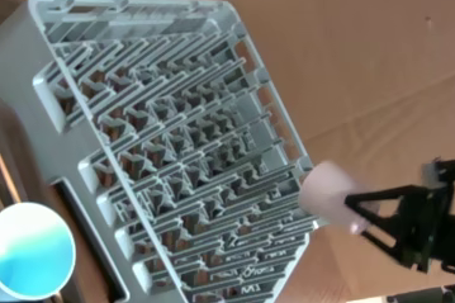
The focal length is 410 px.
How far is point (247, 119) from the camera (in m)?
0.801
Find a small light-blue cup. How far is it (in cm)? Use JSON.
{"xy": [15, 264], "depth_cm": 37.4}
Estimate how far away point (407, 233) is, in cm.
46.1
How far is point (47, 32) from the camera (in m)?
0.472
